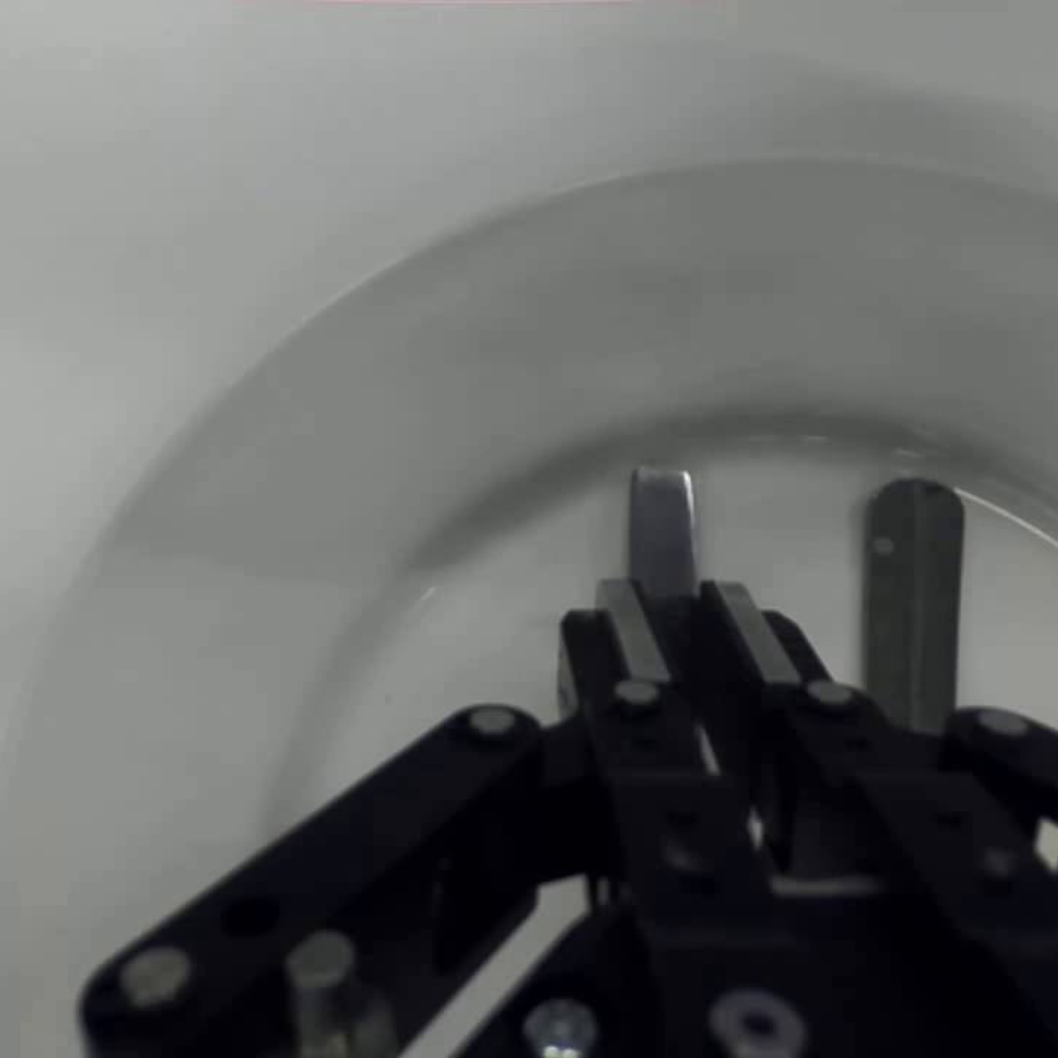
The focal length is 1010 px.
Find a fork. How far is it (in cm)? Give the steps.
Position in the image: (914, 601)
Endpoints: (862, 601), (960, 607)
Size in the image = √((960 − 862)² + (607 − 601)²) = 98 px
Physical size ≈ 1.6 cm
Distance from the camera = focal length × physical size / size in the image = 1010 × 1.6 / 98 = 16.5 cm
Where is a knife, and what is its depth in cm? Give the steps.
Position in the image: (663, 525)
Endpoints: (662, 470), (662, 600)
Size in the image = 600 − 470 = 130 px
Physical size ≈ 2.2 cm
Distance from the camera = focal length × physical size / size in the image = 1010 × 2.2 / 130 = 17.1 cm
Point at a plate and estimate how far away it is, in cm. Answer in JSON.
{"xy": [212, 559], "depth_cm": 16.2}
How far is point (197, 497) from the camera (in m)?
0.16
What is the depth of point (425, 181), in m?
0.19
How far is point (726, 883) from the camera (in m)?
0.09
